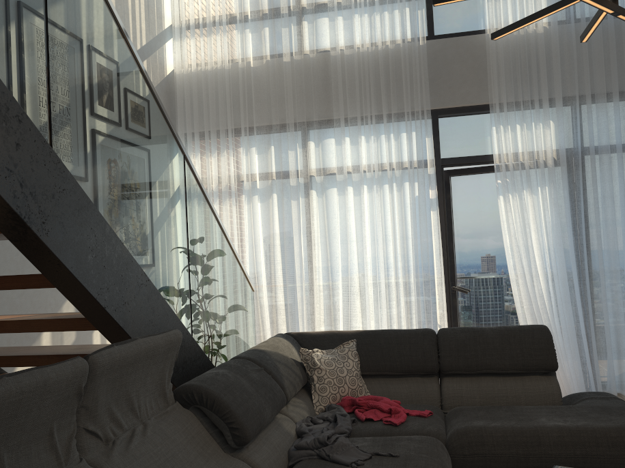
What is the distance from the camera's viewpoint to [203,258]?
308 centimetres

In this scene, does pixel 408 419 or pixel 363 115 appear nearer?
pixel 408 419

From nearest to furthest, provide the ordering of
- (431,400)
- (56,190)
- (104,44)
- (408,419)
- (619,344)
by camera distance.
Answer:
1. (56,190)
2. (104,44)
3. (408,419)
4. (431,400)
5. (619,344)

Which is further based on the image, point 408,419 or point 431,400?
point 431,400

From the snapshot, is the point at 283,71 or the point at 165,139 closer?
the point at 165,139

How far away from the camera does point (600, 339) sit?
493 centimetres

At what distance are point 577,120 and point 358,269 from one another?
2.16 m

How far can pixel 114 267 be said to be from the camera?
6.96 feet

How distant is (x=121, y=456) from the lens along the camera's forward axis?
176cm

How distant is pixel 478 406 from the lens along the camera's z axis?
3.21 meters

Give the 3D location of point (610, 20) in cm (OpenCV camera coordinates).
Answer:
(241, -173, 491)

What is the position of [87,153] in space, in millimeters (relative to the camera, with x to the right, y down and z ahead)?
(-771, -277, 2081)

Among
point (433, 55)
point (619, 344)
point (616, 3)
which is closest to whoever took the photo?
point (616, 3)

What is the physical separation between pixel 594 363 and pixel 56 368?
4.45m

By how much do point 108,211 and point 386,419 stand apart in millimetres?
1646

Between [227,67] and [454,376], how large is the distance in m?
3.45

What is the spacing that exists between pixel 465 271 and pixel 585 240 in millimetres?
1062

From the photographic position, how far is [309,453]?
2494 mm

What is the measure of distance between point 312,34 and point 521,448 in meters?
3.97

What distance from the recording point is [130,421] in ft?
6.36

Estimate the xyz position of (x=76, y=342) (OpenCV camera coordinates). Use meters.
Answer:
(-1.54, 0.70, 3.94)

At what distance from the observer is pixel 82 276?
1923mm

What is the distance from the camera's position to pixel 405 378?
11.5 feet
